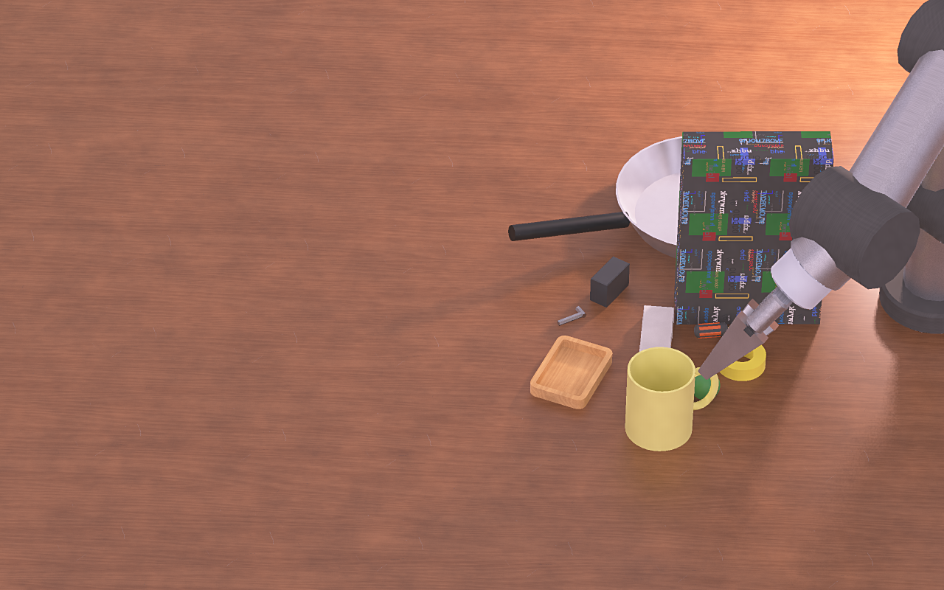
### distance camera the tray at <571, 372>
about 5.11 meters

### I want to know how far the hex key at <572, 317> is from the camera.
about 5.19 meters

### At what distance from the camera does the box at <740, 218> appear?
about 5.06 meters

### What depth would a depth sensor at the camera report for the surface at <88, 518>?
about 4.91 meters

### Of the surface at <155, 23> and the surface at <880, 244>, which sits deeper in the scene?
the surface at <155, 23>

